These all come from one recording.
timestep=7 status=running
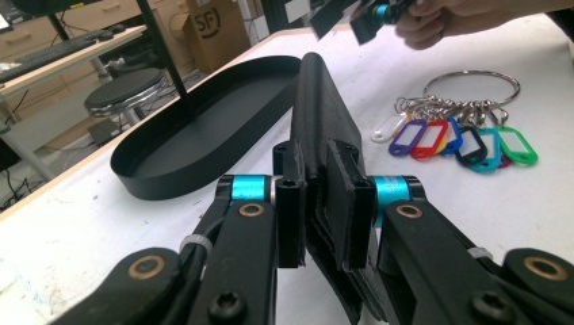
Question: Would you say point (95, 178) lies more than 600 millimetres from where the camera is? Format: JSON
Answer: {"answer": false}

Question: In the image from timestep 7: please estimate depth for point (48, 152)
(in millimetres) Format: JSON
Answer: {"answer_mm": 2059}

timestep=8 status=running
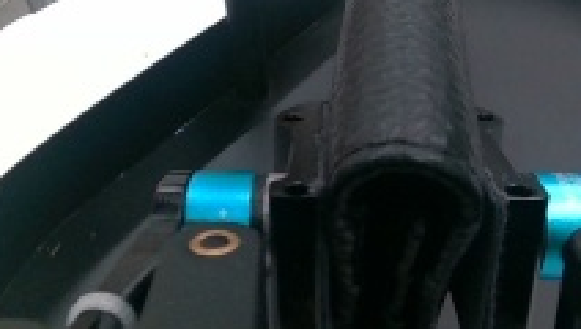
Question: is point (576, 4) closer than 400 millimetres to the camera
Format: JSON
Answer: {"answer": true}

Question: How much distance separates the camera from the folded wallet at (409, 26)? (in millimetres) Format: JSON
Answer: {"answer_mm": 72}

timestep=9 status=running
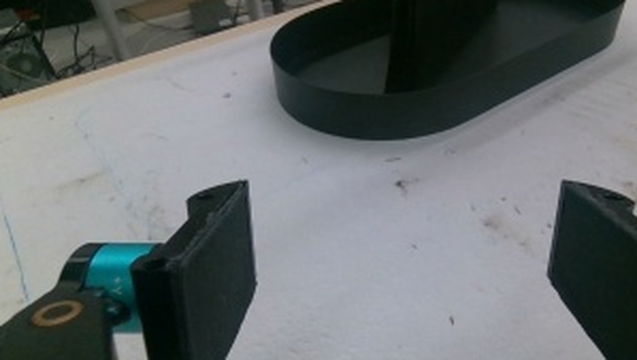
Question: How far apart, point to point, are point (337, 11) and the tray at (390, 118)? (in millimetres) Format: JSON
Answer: {"answer_mm": 148}

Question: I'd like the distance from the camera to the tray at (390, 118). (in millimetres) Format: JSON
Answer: {"answer_mm": 260}

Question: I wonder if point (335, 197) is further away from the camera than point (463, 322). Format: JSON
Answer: {"answer": true}

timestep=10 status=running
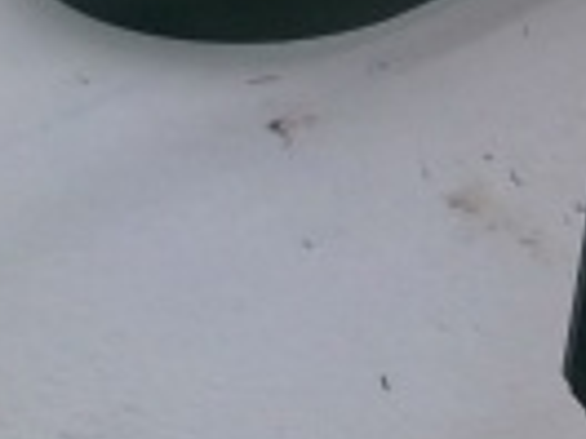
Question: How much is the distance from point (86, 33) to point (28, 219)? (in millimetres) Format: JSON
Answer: {"answer_mm": 83}

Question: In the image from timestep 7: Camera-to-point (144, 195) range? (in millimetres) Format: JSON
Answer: {"answer_mm": 295}

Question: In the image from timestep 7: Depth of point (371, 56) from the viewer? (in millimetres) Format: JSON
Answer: {"answer_mm": 451}

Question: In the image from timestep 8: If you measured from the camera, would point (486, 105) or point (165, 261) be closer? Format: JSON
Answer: {"answer": "point (165, 261)"}

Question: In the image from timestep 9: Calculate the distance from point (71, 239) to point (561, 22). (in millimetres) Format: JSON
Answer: {"answer_mm": 390}

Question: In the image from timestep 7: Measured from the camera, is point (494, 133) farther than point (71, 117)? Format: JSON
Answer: {"answer": false}

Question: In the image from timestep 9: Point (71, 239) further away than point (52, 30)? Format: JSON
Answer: {"answer": false}

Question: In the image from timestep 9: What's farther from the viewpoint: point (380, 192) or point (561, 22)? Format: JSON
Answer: {"answer": "point (561, 22)"}

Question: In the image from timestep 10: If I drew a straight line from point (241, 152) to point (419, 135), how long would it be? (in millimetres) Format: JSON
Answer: {"answer_mm": 45}

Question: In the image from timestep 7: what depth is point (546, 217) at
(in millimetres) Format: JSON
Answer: {"answer_mm": 183}

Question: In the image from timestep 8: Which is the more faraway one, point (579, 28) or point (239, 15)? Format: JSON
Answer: {"answer": "point (579, 28)"}

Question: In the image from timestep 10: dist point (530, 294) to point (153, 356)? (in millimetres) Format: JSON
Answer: {"answer_mm": 80}

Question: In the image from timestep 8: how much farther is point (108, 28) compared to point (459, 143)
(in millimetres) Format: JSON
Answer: {"answer_mm": 240}

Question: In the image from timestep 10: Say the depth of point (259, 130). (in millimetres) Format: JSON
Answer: {"answer_mm": 249}

